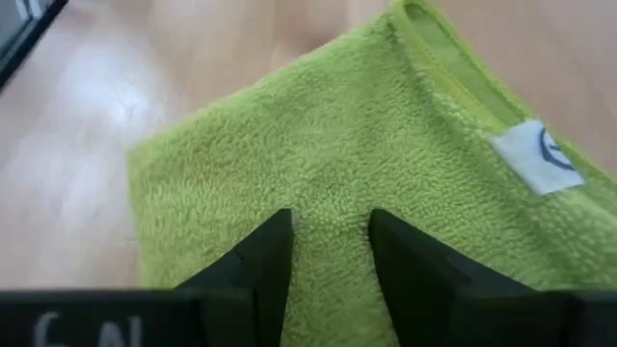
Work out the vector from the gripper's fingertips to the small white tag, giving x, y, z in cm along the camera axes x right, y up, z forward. 6.5, 2.8, -0.1
